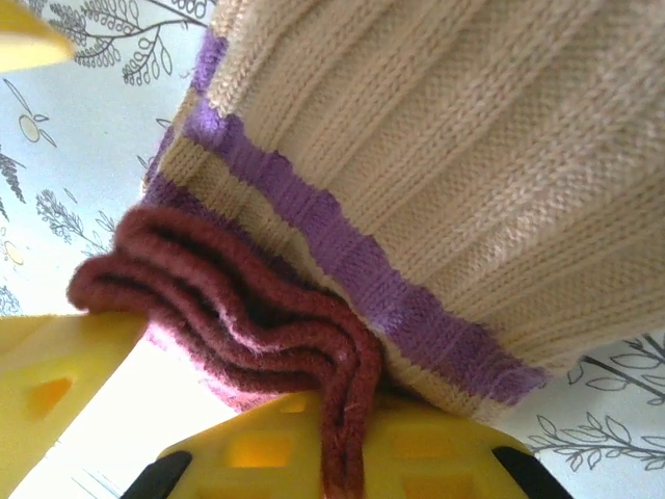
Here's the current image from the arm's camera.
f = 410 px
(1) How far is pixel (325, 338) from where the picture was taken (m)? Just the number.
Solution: 0.072
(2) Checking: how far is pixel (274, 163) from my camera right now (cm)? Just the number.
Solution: 7.0
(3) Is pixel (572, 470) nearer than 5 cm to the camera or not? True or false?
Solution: False.
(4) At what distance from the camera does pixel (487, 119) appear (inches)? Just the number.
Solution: 2.1
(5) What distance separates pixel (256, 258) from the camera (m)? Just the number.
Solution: 0.076
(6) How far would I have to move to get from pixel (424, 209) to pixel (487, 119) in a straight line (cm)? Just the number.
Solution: 1.5
